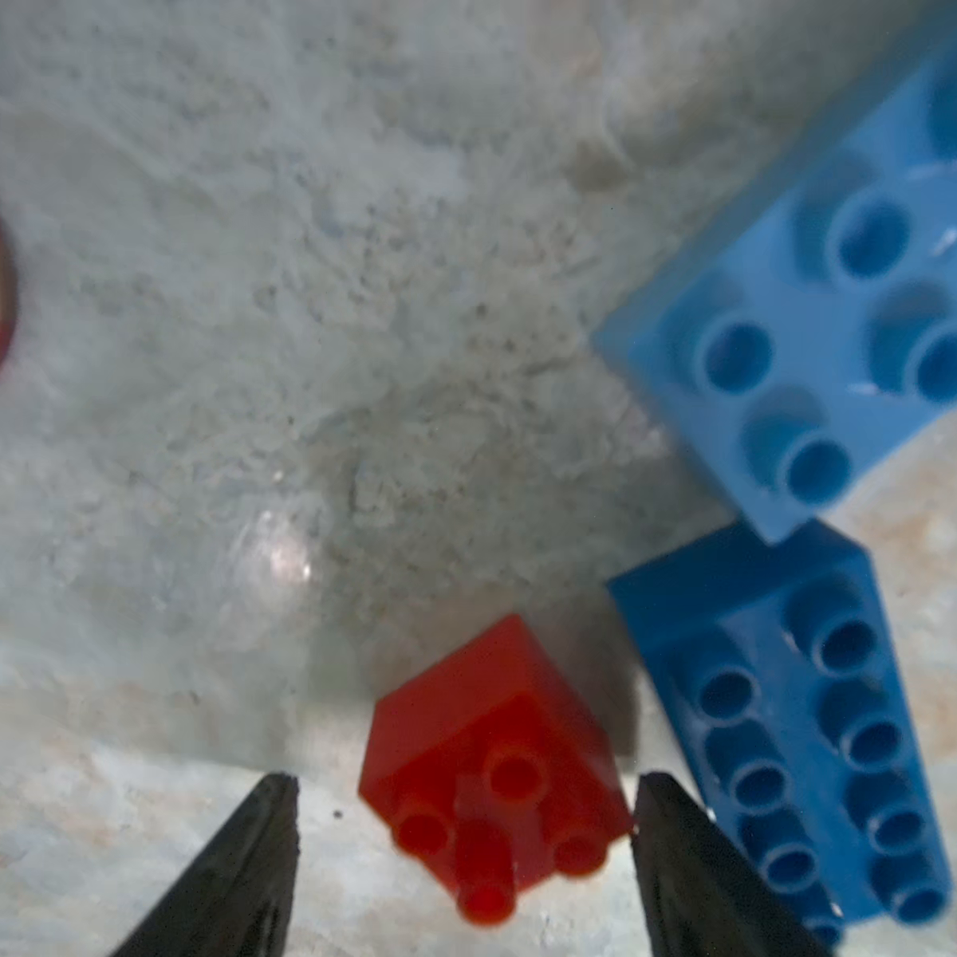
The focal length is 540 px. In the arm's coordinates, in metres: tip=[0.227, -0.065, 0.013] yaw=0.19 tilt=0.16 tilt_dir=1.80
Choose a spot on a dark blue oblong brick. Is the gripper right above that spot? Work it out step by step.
Dark blue oblong brick: at (801, 745)
Where the gripper would land: (465, 792)
Gap right in the image ≈ 0.049 m
Gap up in the image ≈ 0.019 m
Image right, in the arm's axes = (cos(yaw), sin(yaw)) = (cos(0.19), sin(0.19)) = (0.982, 0.189)
Image up, in the arm's axes = (-sin(yaw), cos(yaw)) = (-0.189, 0.982)
Move = gap right × image right + gap up × image up = 0.049 × (0.982, 0.189) + 0.019 × (-0.189, 0.982) = (0.045, 0.028) m
Goal = tip + move = (0.227, -0.065) + (0.045, 0.028) = (0.272, -0.037) m
Distance to move = √(0.045² + 0.028²) = 0.053 m
Lined up (within 0.02 m)? 0.053 ≥ 0.02, so no
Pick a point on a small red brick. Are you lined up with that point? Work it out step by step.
Small red brick: at (481, 745)
Where the gripper would land: (465, 792)
Gap right in the image ≈ 0.002 m
Gap up in the image ≈ 0.021 m
Image right, in the arm's axes = (cos(yaw), sin(yaw)) = (cos(0.19), sin(0.19)) = (0.982, 0.189)
Image up, in the arm's axes = (-sin(yaw), cos(yaw)) = (-0.189, 0.982)
Move = gap right × image right + gap up × image up = 0.002 × (0.982, 0.189) + 0.021 × (-0.189, 0.982) = (-0.002, 0.021) m
Goal = tip + move = (0.227, -0.065) + (-0.002, 0.021) = (0.225, -0.044) m
Distance to move = √((-0.002)² + 0.021²) = 0.021 m
Lined up (within 0.02 m)? 0.021 ≥ 0.02, so no
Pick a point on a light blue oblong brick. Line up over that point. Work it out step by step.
Light blue oblong brick: at (911, 273)
Where the gripper would land: (465, 792)
Gap right in the image ≈ 0.049 m
Gap up in the image ≈ 0.080 m
Image right, in the arm's axes = (cos(yaw), sin(yaw)) = (cos(0.19), sin(0.19)) = (0.982, 0.189)
Image up, in the arm's axes = (-sin(yaw), cos(yaw)) = (-0.189, 0.982)
Move = gap right × image right + gap up × image up = 0.049 × (0.982, 0.189) + 0.080 × (-0.189, 0.982) = (0.033, 0.088) m
Goal = tip + move = (0.227, -0.065) + (0.033, 0.088) = (0.260, 0.023) m
Distance to move = √(0.033² + 0.088²) = 0.094 m
Lined up already (within 0.02 m)? 0.094 ≥ 0.02, so no
